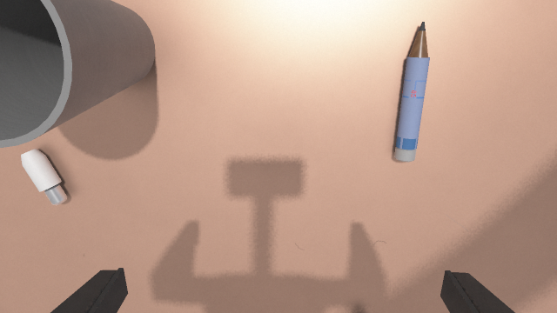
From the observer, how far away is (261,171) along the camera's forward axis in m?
0.26

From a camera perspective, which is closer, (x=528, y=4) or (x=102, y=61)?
(x=102, y=61)

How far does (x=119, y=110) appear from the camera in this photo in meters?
0.25

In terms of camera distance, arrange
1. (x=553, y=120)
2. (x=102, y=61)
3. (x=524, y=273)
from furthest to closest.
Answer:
(x=524, y=273), (x=553, y=120), (x=102, y=61)

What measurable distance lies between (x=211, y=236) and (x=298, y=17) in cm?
17.1

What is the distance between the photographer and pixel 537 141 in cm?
24.1

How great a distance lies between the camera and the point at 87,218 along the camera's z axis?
0.28m

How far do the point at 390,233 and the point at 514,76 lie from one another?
0.14 meters

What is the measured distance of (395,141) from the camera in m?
0.25

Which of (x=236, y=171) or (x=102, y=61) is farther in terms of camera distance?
(x=236, y=171)

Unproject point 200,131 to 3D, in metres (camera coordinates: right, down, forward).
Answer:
(-0.055, -0.017, 0.251)

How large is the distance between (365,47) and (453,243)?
0.526 ft

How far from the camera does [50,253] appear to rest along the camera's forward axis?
28.9 centimetres

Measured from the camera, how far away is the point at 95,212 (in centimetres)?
27.5

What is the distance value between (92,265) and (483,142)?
31.1 centimetres

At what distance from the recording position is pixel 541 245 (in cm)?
26.5

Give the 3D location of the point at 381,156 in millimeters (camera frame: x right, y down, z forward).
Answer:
(72, 0, 250)
